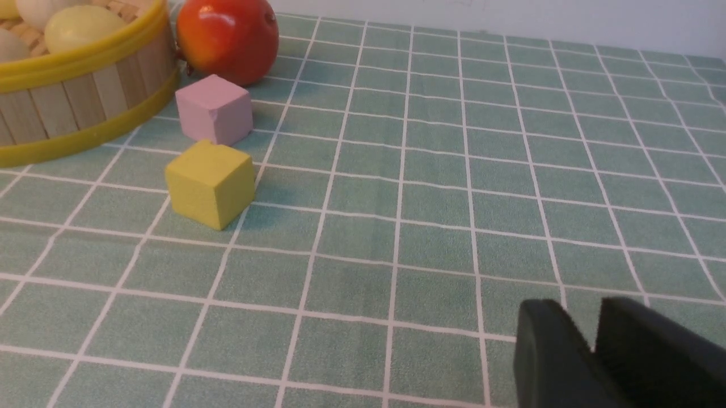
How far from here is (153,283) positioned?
272 millimetres

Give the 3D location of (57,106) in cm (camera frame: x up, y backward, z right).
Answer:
(6.6, -31.9, -19.6)

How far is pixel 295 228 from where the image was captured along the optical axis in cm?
31.0

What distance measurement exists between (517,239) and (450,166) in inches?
3.06

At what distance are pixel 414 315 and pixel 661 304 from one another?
0.467ft

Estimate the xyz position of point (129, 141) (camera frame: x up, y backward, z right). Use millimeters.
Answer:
(50, -358, -169)

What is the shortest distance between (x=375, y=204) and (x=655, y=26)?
39.2 cm

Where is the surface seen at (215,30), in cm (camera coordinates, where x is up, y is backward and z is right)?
(13.1, -37.1, -11.4)

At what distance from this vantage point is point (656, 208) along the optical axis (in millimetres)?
353

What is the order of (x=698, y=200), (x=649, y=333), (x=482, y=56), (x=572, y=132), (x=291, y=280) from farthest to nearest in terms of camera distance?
(x=482, y=56), (x=572, y=132), (x=698, y=200), (x=291, y=280), (x=649, y=333)

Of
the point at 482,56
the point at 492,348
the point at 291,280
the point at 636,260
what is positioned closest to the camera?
the point at 492,348

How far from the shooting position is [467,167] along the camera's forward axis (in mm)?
369

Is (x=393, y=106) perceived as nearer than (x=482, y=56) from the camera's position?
Yes

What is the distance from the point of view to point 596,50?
0.527 meters

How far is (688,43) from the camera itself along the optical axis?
21.07 inches

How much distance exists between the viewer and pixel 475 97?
44.2cm

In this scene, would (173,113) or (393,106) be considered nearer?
(173,113)

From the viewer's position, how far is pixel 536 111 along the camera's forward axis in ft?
1.422

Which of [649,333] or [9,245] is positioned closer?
[649,333]

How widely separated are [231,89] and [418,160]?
139mm

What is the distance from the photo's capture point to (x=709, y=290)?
30.3 cm

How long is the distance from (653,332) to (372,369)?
168 millimetres
